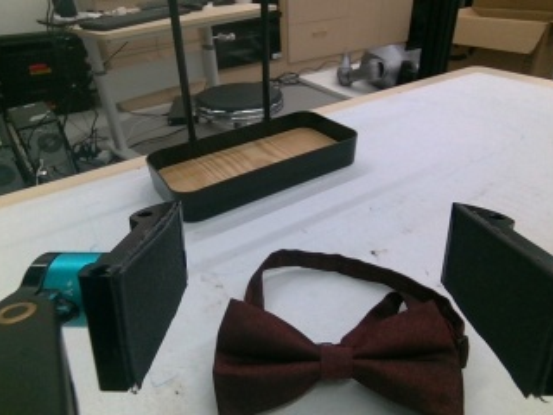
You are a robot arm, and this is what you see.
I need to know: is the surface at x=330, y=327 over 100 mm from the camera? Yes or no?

yes

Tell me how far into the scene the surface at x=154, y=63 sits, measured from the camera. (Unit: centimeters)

179.1 cm

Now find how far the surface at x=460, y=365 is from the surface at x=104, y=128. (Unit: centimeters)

234.7 cm

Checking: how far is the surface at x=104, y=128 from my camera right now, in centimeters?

218.9 cm

